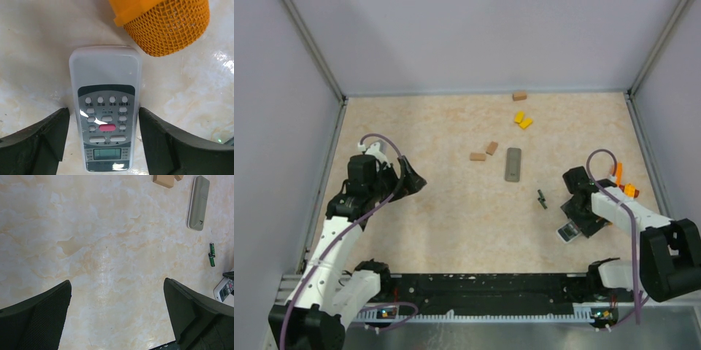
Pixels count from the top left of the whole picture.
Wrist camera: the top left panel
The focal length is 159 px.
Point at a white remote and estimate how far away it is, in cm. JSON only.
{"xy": [105, 73], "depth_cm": 11.8}
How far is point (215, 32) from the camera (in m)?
0.122
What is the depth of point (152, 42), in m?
0.087
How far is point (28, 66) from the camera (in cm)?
13.0
